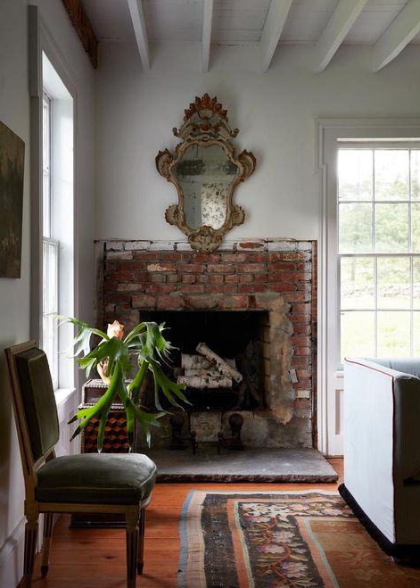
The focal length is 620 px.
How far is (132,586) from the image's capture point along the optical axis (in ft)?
7.92

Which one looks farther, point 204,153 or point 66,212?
point 204,153

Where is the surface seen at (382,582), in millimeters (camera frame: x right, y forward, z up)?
(758, 2729, -1263)

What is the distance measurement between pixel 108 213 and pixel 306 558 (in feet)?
9.45

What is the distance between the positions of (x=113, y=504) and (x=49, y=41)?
2.28 m

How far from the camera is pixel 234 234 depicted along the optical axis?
478 centimetres

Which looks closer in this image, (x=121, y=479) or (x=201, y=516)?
(x=121, y=479)

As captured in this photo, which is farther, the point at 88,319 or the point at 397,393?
the point at 88,319

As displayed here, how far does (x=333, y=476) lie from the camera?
4.15 m

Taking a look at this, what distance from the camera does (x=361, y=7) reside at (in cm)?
371

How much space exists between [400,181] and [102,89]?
2.42m

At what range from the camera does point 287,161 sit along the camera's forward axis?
4.81 m

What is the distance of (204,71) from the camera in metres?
4.76

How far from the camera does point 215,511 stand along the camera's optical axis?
3580mm

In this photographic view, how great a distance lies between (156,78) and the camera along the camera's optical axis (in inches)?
188

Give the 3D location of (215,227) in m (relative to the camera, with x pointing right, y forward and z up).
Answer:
(0.04, 4.76, 0.51)

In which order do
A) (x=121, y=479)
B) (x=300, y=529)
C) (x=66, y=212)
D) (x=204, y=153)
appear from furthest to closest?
(x=204, y=153)
(x=66, y=212)
(x=300, y=529)
(x=121, y=479)

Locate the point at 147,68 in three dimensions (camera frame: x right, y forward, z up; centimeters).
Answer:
(-47, 471, 171)

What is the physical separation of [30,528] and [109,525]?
38.2 inches

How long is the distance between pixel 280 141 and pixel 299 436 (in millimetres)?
2286

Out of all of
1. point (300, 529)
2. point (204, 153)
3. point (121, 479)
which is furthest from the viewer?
point (204, 153)

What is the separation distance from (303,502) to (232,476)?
58cm

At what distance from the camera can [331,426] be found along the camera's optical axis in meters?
4.79
